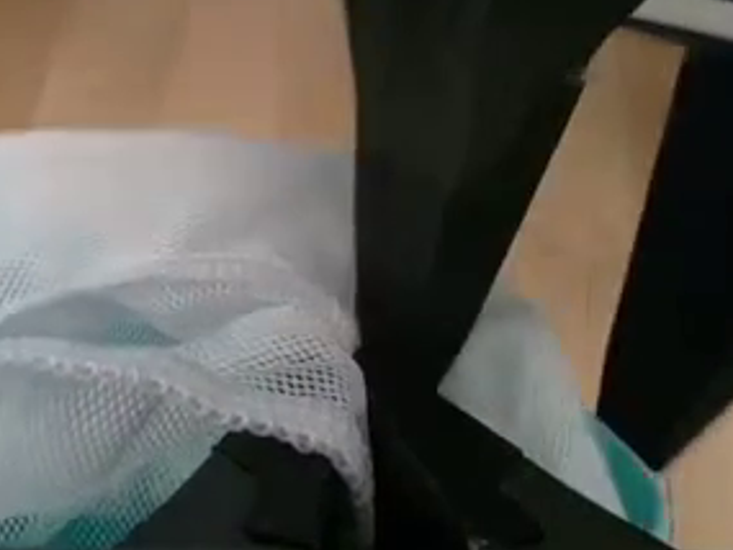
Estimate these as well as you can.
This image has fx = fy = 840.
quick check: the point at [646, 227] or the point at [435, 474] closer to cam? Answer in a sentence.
The point at [435, 474] is closest.
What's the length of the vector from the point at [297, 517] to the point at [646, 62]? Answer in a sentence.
They're about 364 millimetres apart.
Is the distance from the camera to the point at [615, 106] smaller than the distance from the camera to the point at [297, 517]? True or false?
False.
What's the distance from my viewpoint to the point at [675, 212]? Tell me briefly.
148 millimetres or so.
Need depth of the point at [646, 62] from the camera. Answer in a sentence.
It's 386 millimetres away.
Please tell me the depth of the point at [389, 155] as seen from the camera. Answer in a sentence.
It's about 108 millimetres away.
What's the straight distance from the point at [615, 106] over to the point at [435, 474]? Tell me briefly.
Best guess: 325 millimetres.
